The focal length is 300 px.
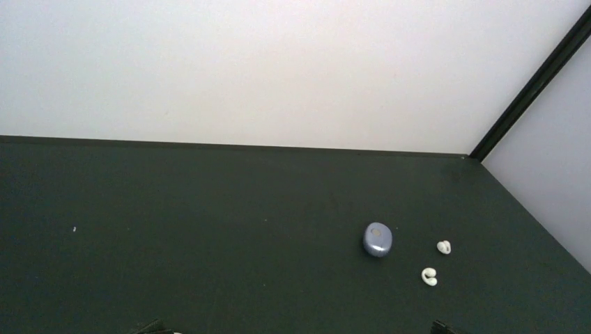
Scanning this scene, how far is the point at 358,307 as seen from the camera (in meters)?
0.428

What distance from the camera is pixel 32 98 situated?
1.600 ft

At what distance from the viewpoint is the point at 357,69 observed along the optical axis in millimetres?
604

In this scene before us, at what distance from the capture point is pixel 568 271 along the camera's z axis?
594 mm

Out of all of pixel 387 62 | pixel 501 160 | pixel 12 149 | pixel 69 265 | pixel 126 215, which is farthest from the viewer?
pixel 501 160

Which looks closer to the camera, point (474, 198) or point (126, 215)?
point (126, 215)

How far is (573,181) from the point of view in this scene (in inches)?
26.77

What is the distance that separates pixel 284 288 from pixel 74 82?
46.5 centimetres

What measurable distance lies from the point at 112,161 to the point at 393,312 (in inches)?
20.22

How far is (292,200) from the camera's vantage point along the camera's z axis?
553 mm

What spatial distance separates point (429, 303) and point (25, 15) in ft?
2.337

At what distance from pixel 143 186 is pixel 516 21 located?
2.581 ft

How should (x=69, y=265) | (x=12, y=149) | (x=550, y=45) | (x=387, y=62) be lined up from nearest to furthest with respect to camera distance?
1. (x=69, y=265)
2. (x=12, y=149)
3. (x=387, y=62)
4. (x=550, y=45)

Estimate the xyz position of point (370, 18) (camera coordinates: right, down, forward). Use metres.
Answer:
(0.129, -0.269, 0.536)

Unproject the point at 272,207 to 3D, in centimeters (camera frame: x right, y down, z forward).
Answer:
(-4.5, 6.7, 52.8)

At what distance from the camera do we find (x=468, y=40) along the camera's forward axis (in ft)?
2.032

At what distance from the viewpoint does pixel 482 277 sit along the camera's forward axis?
528mm

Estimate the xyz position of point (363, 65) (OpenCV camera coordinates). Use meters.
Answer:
(0.130, -0.206, 0.601)

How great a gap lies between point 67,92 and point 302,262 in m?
0.473

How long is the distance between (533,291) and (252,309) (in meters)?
0.499

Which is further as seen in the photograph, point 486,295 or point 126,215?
point 486,295

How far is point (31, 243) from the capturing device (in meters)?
0.384

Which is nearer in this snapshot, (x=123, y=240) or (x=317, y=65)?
(x=123, y=240)
